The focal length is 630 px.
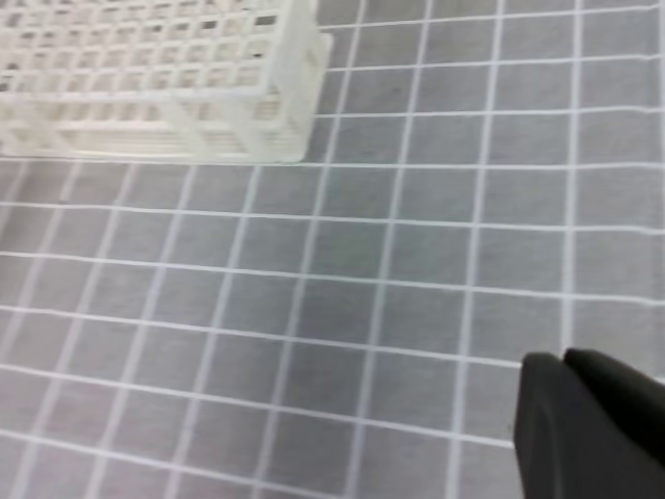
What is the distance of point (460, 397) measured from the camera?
30.7 centimetres

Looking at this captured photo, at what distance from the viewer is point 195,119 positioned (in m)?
0.378

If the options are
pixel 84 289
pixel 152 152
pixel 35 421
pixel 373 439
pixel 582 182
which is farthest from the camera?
pixel 152 152

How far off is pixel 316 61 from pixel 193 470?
25.6cm

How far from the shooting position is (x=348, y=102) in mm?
405

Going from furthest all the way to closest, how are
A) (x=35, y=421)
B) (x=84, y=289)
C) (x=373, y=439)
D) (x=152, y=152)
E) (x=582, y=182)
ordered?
1. (x=152, y=152)
2. (x=84, y=289)
3. (x=35, y=421)
4. (x=582, y=182)
5. (x=373, y=439)

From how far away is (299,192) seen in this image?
0.385 metres

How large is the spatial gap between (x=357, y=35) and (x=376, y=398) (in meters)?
0.247

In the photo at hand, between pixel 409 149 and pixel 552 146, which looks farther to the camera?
pixel 409 149

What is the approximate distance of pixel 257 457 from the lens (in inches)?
12.65

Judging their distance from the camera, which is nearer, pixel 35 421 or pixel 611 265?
pixel 611 265

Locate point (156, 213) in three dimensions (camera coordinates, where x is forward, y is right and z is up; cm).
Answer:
(41.0, -10.7, 3.4)

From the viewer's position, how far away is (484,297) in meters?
0.325

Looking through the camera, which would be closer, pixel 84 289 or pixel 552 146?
pixel 552 146

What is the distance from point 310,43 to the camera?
392 mm

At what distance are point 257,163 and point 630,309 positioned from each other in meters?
0.230

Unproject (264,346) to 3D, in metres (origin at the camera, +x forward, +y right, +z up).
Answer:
(0.347, -0.032, -0.044)

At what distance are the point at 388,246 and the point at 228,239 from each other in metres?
0.100

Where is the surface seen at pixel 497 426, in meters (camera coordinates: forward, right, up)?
(0.297, 0.082, -0.075)

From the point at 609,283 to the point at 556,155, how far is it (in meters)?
0.080

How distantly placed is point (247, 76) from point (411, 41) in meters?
0.125

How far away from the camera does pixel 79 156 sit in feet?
1.482

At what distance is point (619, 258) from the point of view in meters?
0.315
